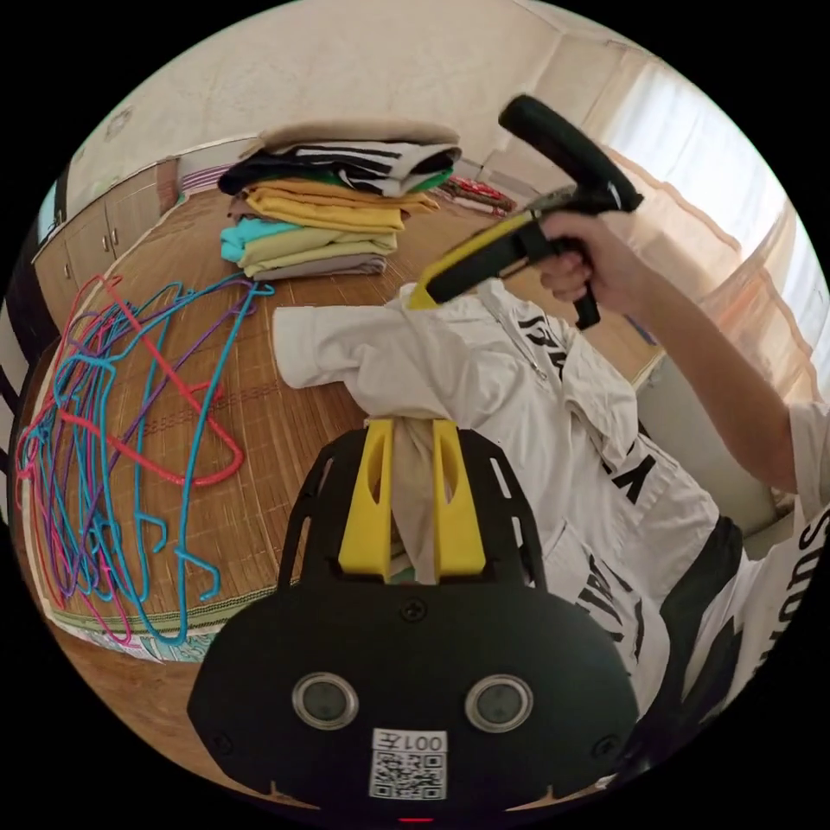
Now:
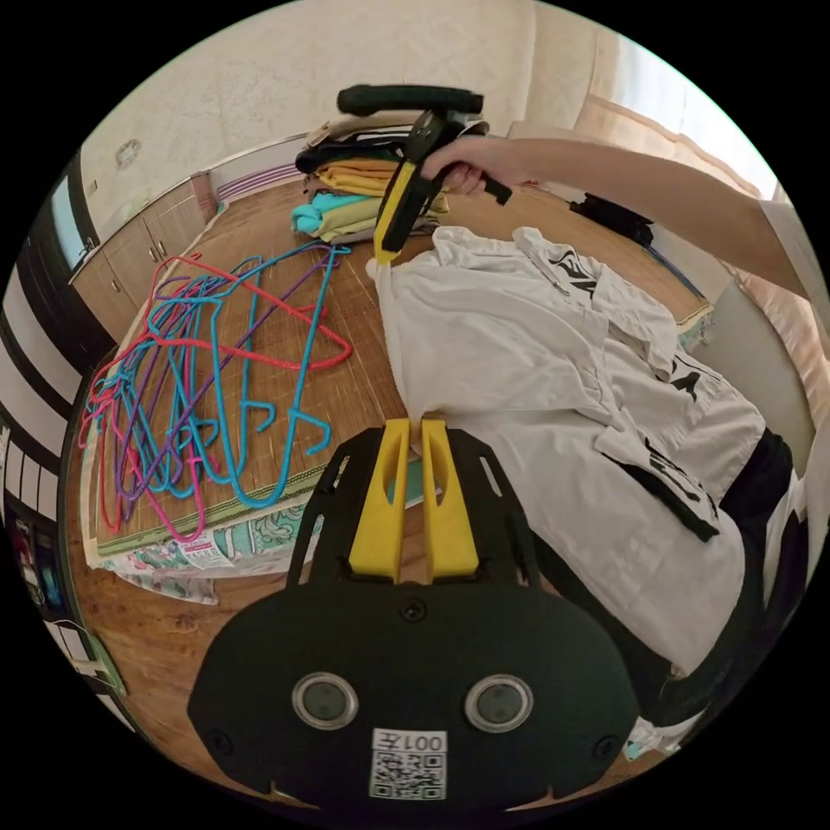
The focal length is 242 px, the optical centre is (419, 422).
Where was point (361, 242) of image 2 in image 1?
[288, 280]
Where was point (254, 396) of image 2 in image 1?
[147, 504]
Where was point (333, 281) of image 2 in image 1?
[241, 338]
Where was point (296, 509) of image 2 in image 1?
[203, 637]
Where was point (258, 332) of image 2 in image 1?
[153, 409]
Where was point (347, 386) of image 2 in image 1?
[237, 512]
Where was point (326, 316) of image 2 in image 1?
[221, 396]
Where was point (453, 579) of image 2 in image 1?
on the gripper
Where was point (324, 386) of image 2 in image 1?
[213, 507]
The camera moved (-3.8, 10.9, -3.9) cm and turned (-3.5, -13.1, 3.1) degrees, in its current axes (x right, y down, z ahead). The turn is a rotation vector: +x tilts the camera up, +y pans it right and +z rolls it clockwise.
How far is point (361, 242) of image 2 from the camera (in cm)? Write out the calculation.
Same point in image 1: (288, 280)
Lens distortion: too large to triangulate
Depth by eye: about 41.0 cm
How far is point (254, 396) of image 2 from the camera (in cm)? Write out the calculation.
Same point in image 1: (147, 504)
Lens distortion: too large to triangulate
Depth by eye: about 23.0 cm
